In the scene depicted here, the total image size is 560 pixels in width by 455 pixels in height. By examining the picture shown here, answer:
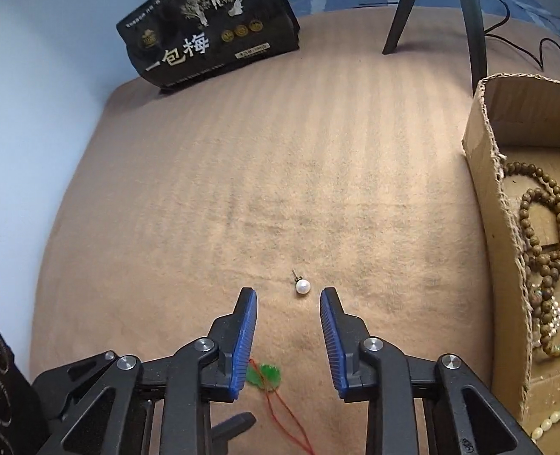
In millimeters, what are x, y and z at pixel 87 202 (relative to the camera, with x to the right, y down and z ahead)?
(-304, -39, 331)

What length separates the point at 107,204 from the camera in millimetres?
298

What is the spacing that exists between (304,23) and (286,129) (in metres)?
0.232

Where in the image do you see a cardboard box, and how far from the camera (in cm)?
[490,209], 10.0 cm

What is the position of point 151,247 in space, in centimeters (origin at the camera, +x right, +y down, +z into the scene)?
(-12.3, 1.9, 22.9)

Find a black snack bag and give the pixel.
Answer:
[209, 22]

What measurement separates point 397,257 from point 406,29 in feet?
0.948

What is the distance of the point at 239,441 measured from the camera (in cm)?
13.2

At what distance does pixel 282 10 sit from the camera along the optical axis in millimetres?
229

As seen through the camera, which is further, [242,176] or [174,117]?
[174,117]

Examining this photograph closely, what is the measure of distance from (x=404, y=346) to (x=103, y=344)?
27.9 cm

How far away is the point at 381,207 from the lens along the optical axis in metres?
0.160

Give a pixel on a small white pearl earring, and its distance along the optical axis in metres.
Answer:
(302, 286), 0.157 metres

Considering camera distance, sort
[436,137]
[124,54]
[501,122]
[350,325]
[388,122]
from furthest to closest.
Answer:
[124,54] → [388,122] → [436,137] → [501,122] → [350,325]

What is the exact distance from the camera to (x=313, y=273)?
0.530ft

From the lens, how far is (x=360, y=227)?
0.161 metres

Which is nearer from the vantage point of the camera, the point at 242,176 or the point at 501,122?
the point at 501,122

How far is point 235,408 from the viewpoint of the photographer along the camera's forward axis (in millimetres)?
143

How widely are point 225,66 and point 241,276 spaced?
11.27 inches

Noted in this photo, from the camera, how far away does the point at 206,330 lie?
0.570 feet
